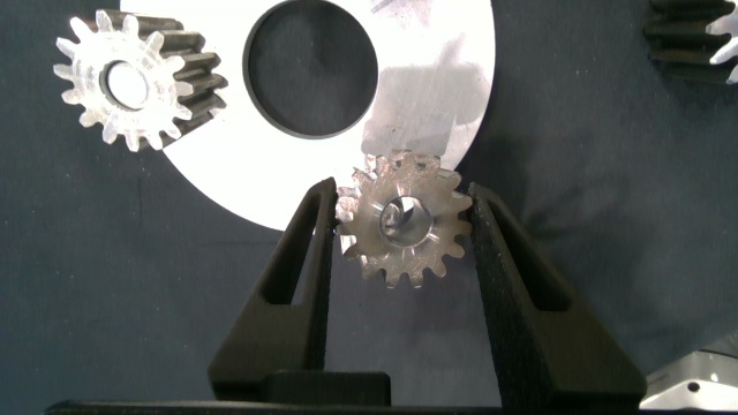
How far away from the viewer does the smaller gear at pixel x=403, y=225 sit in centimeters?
About 11.4 centimeters.
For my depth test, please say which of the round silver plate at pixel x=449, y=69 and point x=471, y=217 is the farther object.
It would be the round silver plate at pixel x=449, y=69.
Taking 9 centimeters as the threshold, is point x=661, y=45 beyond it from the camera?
yes
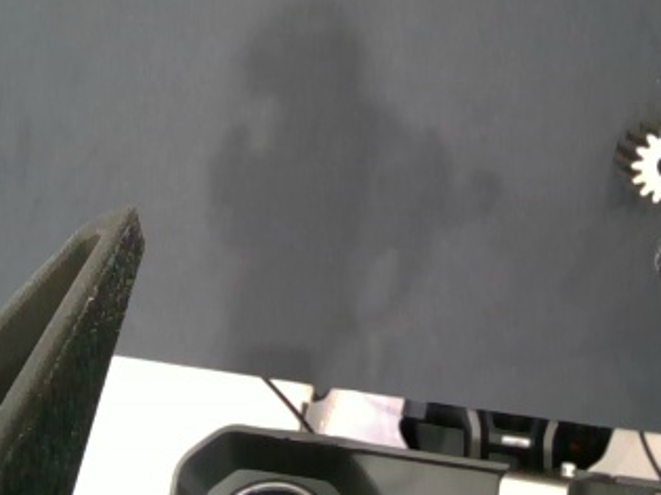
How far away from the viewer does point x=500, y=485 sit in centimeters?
About 48.9 centimeters.
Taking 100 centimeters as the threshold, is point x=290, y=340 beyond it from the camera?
no
